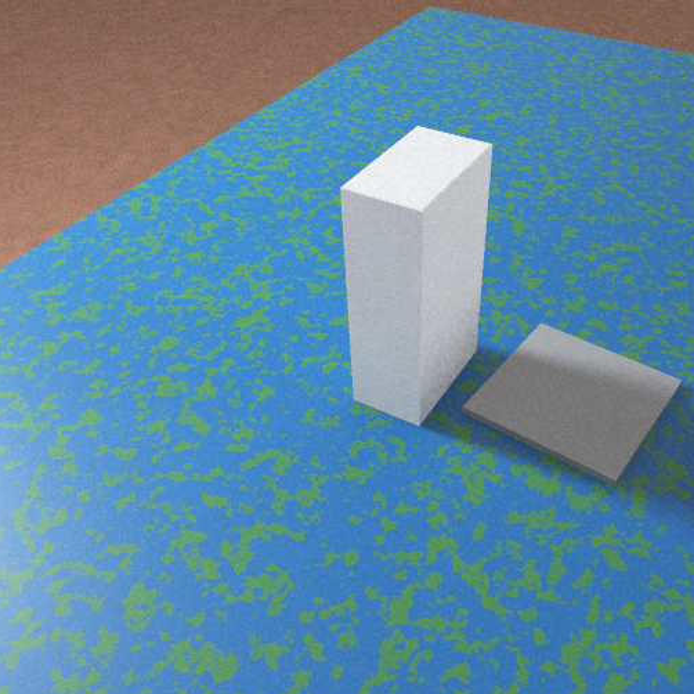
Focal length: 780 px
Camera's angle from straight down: 50 deg
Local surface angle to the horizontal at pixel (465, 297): 90 deg
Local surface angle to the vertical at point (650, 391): 90 deg
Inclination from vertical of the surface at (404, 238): 0 deg
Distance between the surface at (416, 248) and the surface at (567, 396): 7 in
